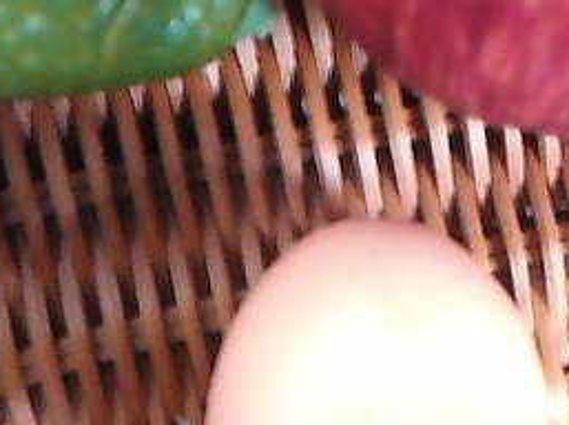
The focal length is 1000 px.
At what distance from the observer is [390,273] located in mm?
111

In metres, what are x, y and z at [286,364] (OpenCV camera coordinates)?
(0.000, 0.016, 0.108)

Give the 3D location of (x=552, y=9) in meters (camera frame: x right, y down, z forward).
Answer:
(0.021, -0.016, 0.076)

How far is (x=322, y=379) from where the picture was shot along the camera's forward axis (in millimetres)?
107

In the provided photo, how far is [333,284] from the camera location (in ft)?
0.36

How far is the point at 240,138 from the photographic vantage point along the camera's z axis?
0.461 ft

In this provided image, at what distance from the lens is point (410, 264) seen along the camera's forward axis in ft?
0.37

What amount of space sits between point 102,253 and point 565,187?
0.07 m

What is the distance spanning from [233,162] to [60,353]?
3.6 centimetres

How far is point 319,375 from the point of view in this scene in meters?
0.11

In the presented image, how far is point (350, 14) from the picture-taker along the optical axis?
94mm

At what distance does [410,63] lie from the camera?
9.3 cm

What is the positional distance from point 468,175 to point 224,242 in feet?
0.12

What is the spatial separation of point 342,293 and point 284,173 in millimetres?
34

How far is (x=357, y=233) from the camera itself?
116 millimetres

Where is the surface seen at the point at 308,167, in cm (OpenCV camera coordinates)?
(0.3, -0.6, 14.3)

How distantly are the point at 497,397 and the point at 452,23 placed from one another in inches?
1.79

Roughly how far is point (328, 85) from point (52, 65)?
0.05m
